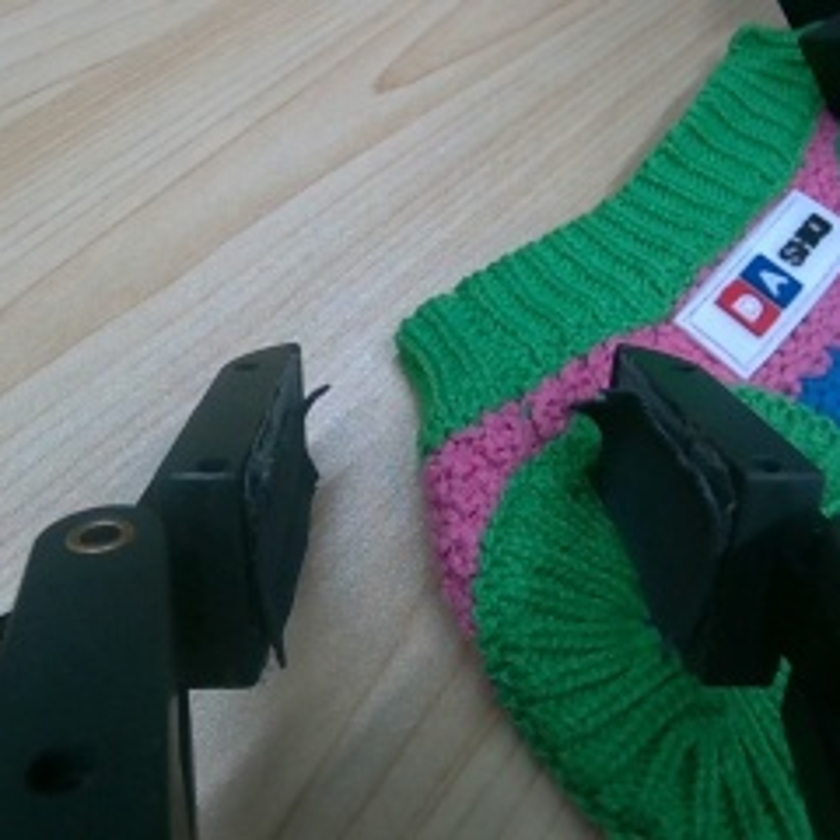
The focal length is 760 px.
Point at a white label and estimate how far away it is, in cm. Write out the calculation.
Pixel: (761, 292)
Endpoints: (737, 250), (807, 313)
Size in pixels = √((807 − 737)² + (313 − 250)²) = 94 px
Real size ≈ 1.4 cm
Depth = focal length × real size ÷ size in pixels = 760 × 1.4 ÷ 94 = 11.3 cm
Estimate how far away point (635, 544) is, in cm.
8.8
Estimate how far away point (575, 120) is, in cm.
14.8
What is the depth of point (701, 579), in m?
0.075
